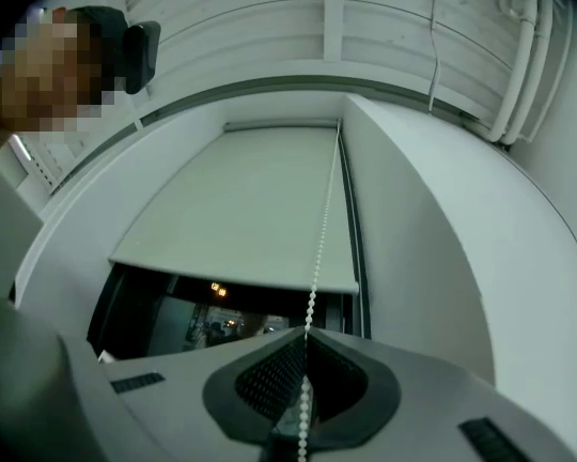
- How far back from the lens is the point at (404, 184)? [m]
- 0.201 m
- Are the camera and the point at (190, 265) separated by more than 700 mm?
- nope
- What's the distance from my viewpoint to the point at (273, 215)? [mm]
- 448 mm
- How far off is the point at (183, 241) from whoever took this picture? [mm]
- 415 mm
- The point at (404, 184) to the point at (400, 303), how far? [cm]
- 17.2 cm
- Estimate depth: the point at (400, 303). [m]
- 0.177 m
